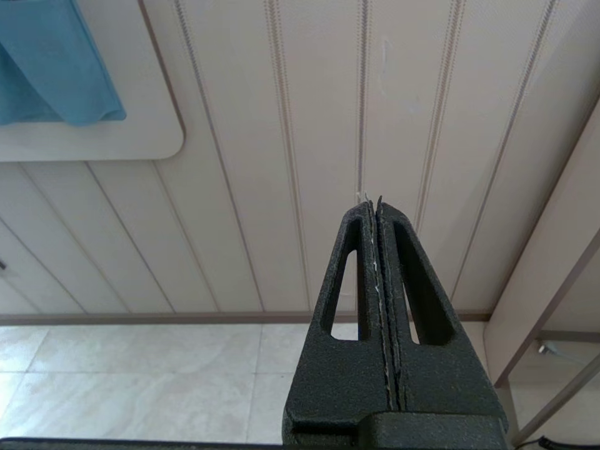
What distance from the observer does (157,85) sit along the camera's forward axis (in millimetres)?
620

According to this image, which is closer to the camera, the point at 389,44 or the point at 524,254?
the point at 389,44

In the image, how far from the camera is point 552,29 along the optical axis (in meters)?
0.534

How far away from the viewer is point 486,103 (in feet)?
2.049

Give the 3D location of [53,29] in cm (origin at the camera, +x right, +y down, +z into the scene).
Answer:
(-30.4, -24.3, 53.7)

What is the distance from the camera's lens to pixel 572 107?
61.7 centimetres

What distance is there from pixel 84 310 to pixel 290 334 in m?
0.560

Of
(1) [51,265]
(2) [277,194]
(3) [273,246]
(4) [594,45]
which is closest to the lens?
(4) [594,45]

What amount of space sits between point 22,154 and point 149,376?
61.8 cm

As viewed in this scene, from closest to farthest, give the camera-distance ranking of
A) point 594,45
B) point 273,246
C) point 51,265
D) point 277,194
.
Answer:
1. point 594,45
2. point 277,194
3. point 273,246
4. point 51,265

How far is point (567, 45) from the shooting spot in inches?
21.55

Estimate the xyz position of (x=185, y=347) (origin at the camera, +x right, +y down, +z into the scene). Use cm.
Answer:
(-30.3, 32.7, 111.5)

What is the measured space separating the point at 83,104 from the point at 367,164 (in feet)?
1.482

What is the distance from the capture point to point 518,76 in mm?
587

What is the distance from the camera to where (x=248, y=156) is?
731mm

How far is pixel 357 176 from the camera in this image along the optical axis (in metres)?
0.752

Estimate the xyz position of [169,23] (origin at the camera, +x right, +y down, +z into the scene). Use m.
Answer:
(-0.174, -0.272, 0.568)

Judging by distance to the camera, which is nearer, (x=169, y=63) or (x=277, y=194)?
(x=169, y=63)

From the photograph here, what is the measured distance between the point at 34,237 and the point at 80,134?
14.18 inches

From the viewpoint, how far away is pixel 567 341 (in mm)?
1034

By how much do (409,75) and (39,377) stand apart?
118.2 cm

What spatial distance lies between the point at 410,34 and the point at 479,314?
31.84 inches

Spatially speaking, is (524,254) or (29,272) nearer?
(524,254)
